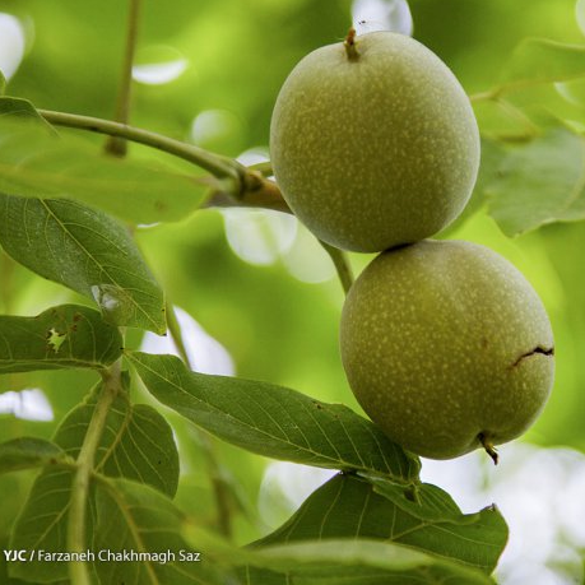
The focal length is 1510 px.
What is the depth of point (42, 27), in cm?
48.5
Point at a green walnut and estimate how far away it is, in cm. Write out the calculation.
Position in the image: (375, 143)
Edges: (349, 33), (395, 245)
Span in pixels = √((395 - 349)² + (245 - 33)²) = 217 px
Real span ≈ 4.6 cm
Depth = focal length × real span / span in pixels = 1510 × 4.6 / 217 = 32.0 cm
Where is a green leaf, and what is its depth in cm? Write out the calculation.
Position in the image: (274, 421)
Edges: (126, 354), (417, 469)
Span in pixels = √((417 - 126)² + (469 - 354)²) = 313 px
Real span ≈ 6.3 cm
Depth = focal length × real span / span in pixels = 1510 × 6.3 / 313 = 30.4 cm
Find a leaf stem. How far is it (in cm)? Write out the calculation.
Position in the image: (203, 435)
Edges: (167, 302), (228, 537)
Span in pixels = √((228 - 167)² + (537 - 302)²) = 243 px
Real span ≈ 6.5 cm
Depth = focal length × real span / span in pixels = 1510 × 6.5 / 243 = 40.4 cm
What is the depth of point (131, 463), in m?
0.327
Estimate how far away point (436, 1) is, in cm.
50.8
